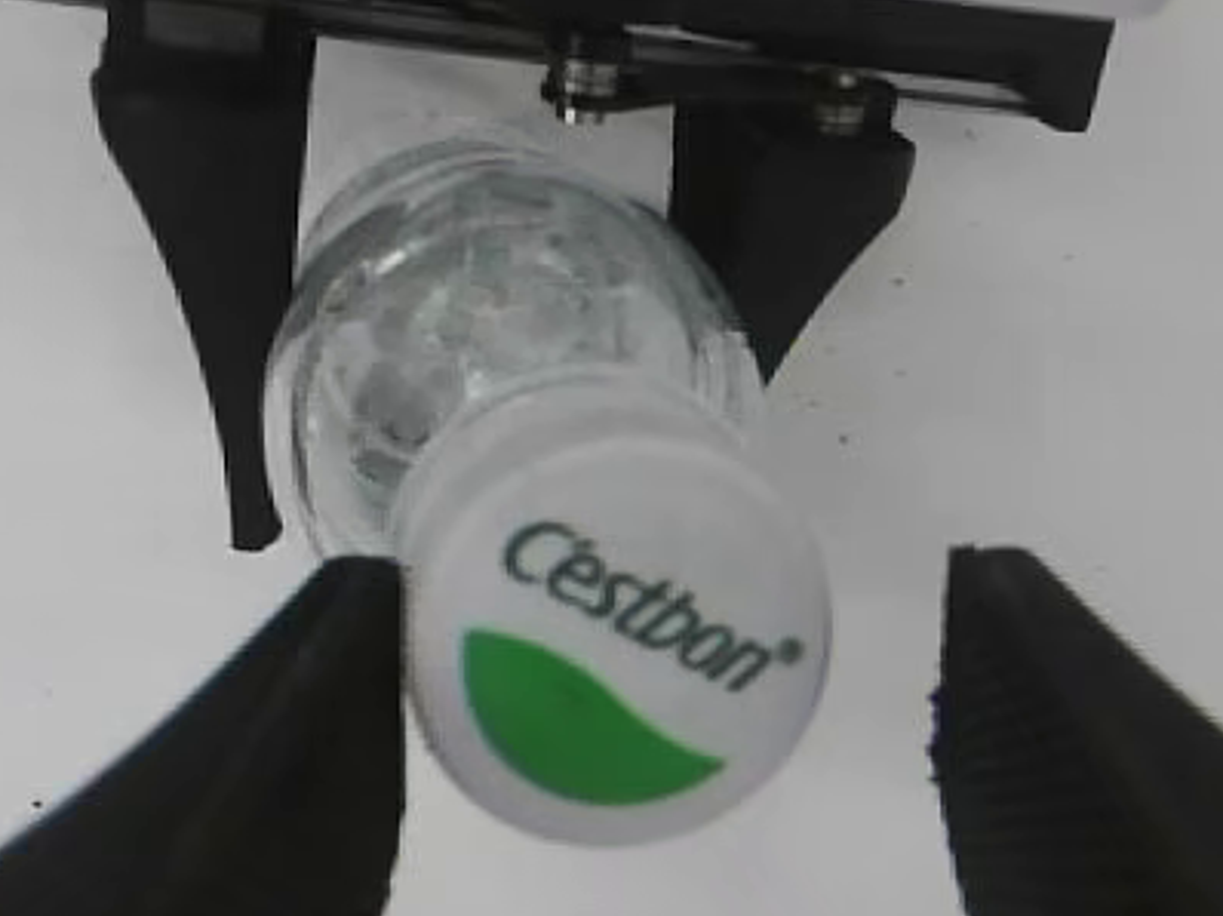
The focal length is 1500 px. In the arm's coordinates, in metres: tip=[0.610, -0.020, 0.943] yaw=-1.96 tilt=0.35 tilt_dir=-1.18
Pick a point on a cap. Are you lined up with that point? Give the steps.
Cap: pixel (622, 643)
Going straight down, the gripper lands at: (684, 671)
Gap right in the picture ~ -0.009 m
Gap up in the picture ~ 0.011 m
Picture right, in the arm's axes = (cos(yaw), sin(yaw)) = (cos(-1.96), sin(-1.96)) = (-0.379, -0.925)
Picture up, in the arm's axes = (-sin(yaw), cos(yaw)) = (0.925, -0.379)
Move = gap right * picture right + gap up * picture up = -0.009 * (-0.379, -0.925) + 0.011 * (0.925, -0.379) = (0.014, 0.004) m
New position = tip + move = (0.610, -0.020) + (0.014, 0.004) = (0.624, -0.016) m
Distance to move = sqrt(0.014**2 + 0.004**2) = 0.015 m
Lined up (within 0.02 m)? 0.015 < 0.02, so yes
